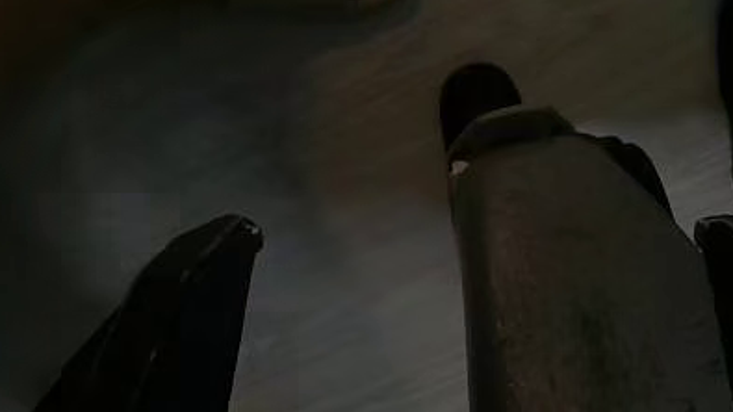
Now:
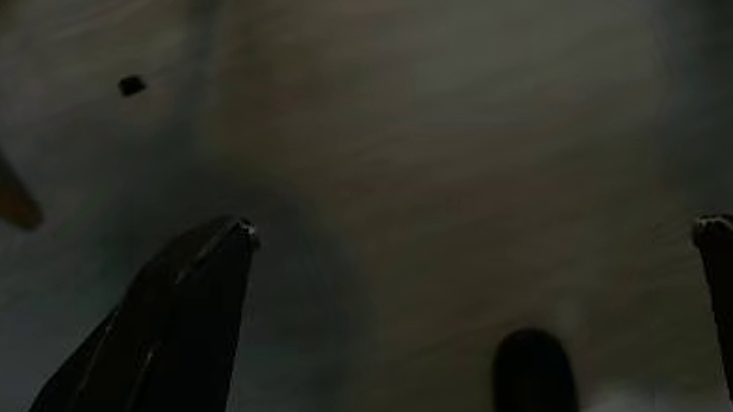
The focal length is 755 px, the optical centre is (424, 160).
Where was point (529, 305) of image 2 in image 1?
[473, 40]
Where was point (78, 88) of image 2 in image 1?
out of view
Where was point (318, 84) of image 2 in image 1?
out of view
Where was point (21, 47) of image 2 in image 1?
out of view
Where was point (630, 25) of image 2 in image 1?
out of view
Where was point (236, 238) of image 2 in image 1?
on the gripper
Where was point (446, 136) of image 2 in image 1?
out of view
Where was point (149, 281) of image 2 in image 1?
on the gripper
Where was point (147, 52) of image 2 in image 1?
out of view
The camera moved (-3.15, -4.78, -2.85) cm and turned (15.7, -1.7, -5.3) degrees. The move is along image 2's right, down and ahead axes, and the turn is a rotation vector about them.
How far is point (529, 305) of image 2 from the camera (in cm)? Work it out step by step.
Same point in image 1: (473, 40)
Lens distortion: small
Corrected for the turn = (473, 40) rotated by (-15.7, 1.7, 5.3) degrees = (497, 254)
Parallax in y = 254 - 305 = -51 px
Pixels from centre = 254 - 160 = 94 px
Depth = (focal length * move down - pixels from centre * move ahead) / parallax = (755 * (-4.78) - 94 * (-2.85)) / (-51) = (-3608.9 - (-267.9)) / (-51) = -3341 / (-51) = 65.5 cm
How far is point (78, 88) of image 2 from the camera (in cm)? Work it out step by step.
Same point in image 1: out of view, so can't triangulate
Depth by eye ≈ 67.2 cm
